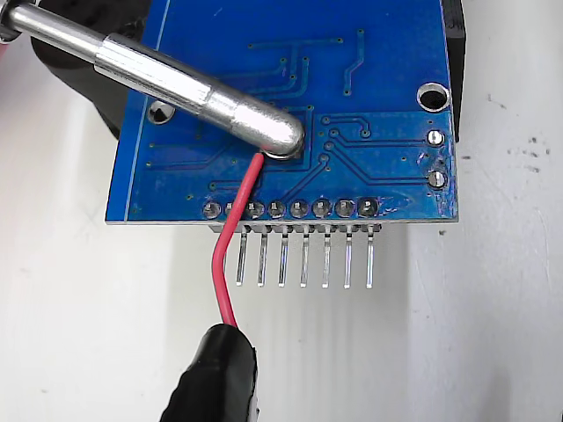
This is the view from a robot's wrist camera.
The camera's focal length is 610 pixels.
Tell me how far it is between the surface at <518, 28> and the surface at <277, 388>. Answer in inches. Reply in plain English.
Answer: A straight line from the surface at <518, 28> to the surface at <277, 388> would be 6.8 in long.
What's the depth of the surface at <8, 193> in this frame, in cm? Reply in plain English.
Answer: In this image, the depth of the surface at <8, 193> is roughly 26.0 cm.
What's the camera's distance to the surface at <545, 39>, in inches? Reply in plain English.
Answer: Measured from the camera, the surface at <545, 39> is 8.8 in away.
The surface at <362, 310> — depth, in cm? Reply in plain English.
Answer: In camera coordinates, the surface at <362, 310> has a depth of 20.3 cm.
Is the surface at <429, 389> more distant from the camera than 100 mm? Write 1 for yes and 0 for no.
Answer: 1
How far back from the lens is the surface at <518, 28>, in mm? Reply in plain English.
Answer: The surface at <518, 28> is at a depth of 229 mm.
